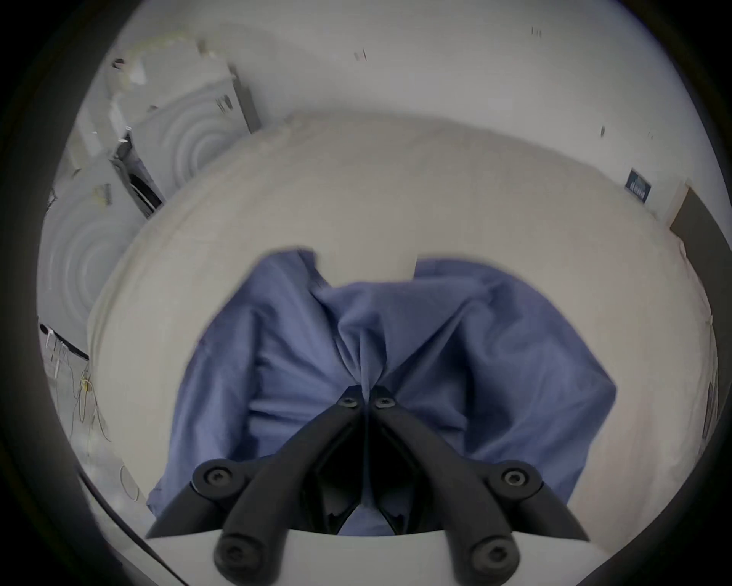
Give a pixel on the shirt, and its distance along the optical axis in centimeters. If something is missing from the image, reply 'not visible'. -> <494, 336>, 13.2 cm
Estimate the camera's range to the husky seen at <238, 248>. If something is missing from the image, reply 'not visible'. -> not visible
